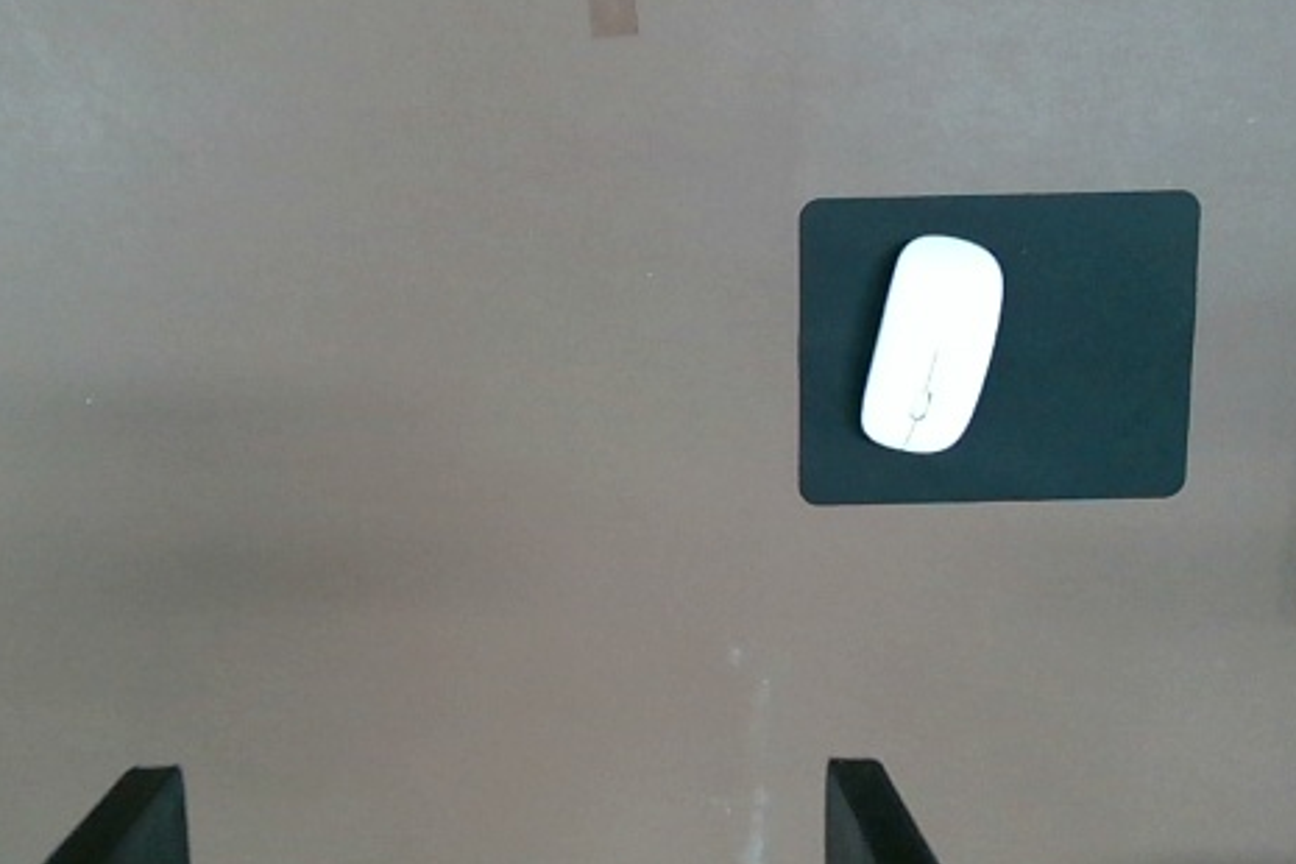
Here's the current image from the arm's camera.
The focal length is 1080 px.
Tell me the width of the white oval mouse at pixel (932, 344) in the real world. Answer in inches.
2.3 inches.
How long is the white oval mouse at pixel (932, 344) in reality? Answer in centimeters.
11.2 centimeters.
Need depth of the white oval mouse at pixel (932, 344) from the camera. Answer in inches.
21.9 inches.
